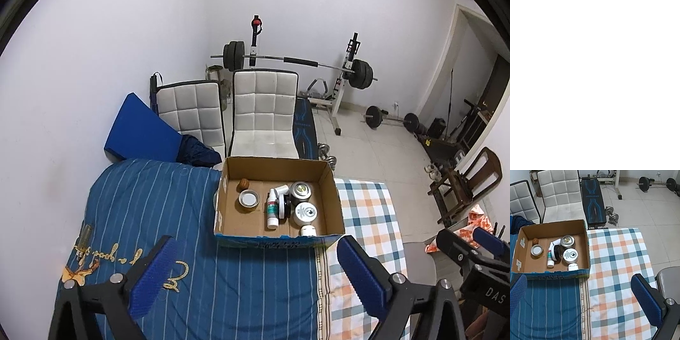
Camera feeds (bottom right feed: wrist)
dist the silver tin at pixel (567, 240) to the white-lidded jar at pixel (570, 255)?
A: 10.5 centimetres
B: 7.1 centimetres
B
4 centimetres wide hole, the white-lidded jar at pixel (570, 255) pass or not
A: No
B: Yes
A
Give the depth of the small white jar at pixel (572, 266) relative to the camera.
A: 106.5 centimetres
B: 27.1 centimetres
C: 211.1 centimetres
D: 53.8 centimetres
D
